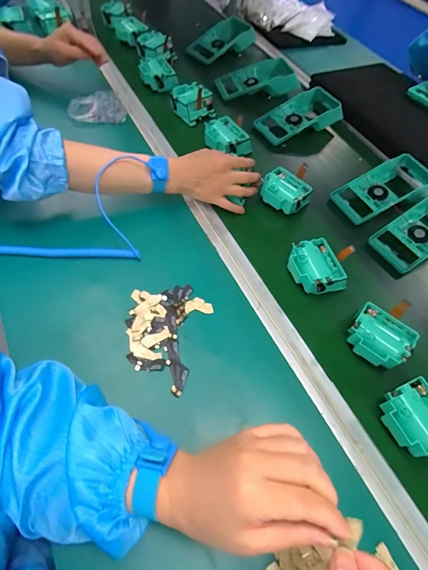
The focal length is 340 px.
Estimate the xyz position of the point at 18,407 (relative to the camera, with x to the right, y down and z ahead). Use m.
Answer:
(-0.169, 0.106, 0.291)

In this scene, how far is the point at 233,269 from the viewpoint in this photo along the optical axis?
493mm

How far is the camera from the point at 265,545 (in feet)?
0.799

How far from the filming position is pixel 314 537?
244 mm

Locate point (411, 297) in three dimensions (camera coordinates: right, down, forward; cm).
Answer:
(30.3, 2.0, 51.4)

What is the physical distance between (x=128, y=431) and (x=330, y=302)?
32.6 cm

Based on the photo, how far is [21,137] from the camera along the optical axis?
413 millimetres

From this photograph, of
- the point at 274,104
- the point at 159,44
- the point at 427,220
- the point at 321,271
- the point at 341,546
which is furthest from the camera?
the point at 159,44

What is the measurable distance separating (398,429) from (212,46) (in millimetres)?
995

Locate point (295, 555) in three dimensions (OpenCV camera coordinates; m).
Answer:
(0.078, 0.259, 0.322)

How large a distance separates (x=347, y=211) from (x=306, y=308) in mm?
222

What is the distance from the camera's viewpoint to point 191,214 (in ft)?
1.819

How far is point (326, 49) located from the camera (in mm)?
1037

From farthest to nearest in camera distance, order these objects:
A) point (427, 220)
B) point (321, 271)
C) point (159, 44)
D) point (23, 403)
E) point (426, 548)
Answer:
point (159, 44), point (427, 220), point (321, 271), point (426, 548), point (23, 403)

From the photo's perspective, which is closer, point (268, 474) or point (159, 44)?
point (268, 474)

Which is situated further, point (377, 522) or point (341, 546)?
point (377, 522)

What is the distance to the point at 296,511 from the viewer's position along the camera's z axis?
0.233 m

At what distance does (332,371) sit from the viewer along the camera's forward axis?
1.431ft

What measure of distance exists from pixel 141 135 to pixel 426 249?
57.6cm

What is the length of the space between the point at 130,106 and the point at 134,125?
8.5 centimetres

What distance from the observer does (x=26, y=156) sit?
413 mm

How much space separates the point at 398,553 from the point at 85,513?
306mm

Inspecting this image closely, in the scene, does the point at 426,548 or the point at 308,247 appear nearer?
the point at 426,548
